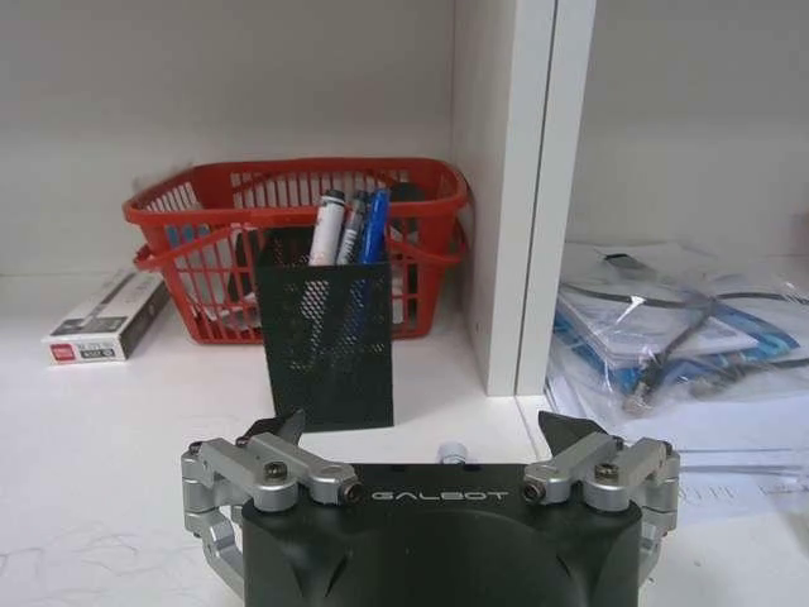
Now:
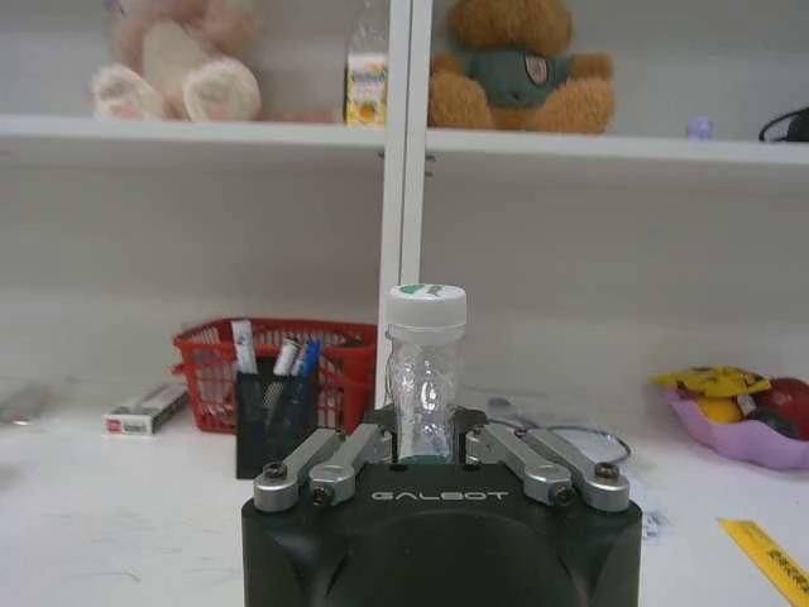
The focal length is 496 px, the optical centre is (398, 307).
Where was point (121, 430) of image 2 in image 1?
[76, 358]
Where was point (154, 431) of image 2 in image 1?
[128, 354]
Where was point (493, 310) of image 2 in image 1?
[600, 124]
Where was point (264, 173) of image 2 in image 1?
out of view
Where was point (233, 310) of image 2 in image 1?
[209, 153]
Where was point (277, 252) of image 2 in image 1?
[264, 50]
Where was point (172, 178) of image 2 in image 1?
out of view
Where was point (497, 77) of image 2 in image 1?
out of view
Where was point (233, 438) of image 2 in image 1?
[250, 351]
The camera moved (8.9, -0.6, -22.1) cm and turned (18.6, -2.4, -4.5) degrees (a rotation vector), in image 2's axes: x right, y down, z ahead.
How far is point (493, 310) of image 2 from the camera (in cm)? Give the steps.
In image 1: (600, 124)
Lens distortion: small
Corrected for the turn = (600, 124) rotated by (-18.6, 2.4, 4.5) degrees = (619, 307)
Disparity in x = 619 − 493 = 126 px
Pixels from centre = 619 − 398 = 221 px
Depth = (focal length × move right − pixels from centre × move ahead) / disparity = (496 × 8.9 − 221 × (-22.1)) / 126 = (4414.4 − (-4884.1)) / 126 = 9298.5 / 126 = 73.8 cm
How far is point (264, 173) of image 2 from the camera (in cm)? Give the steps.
In image 1: out of view, so can't triangulate
Estimated depth ≈ 70.8 cm
